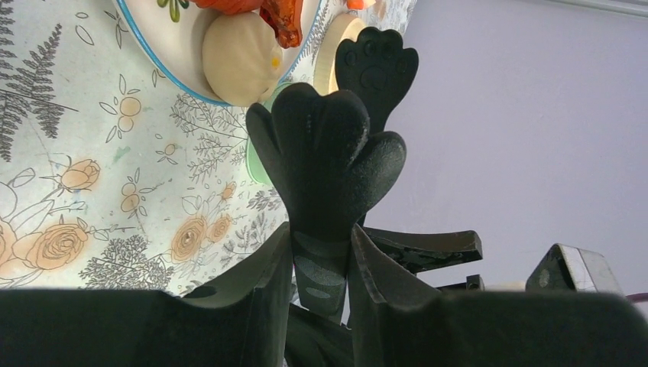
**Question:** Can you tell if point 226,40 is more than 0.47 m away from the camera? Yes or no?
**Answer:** no

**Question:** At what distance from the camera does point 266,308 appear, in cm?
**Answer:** around 7.1 cm

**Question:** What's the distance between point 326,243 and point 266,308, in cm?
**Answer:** around 5.6 cm

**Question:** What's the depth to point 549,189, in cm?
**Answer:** around 69.2 cm

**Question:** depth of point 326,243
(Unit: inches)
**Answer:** around 5.0 in

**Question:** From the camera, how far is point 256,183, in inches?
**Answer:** around 13.7 in

